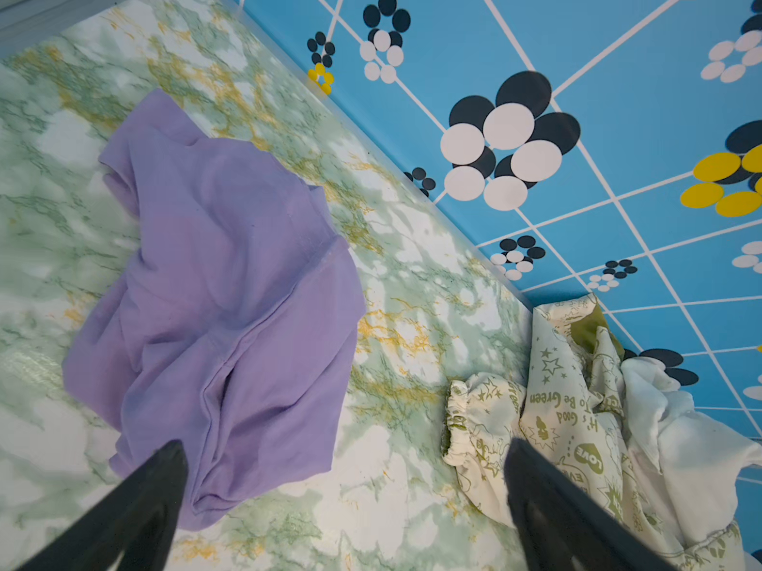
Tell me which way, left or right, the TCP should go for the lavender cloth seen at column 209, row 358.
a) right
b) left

b)

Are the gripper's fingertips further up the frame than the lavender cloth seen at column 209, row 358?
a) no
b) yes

a)

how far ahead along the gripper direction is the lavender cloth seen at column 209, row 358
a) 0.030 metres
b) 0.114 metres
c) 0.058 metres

b)

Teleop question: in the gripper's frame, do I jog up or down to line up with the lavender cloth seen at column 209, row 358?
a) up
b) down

b)

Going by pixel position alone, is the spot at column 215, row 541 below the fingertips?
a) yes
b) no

a)

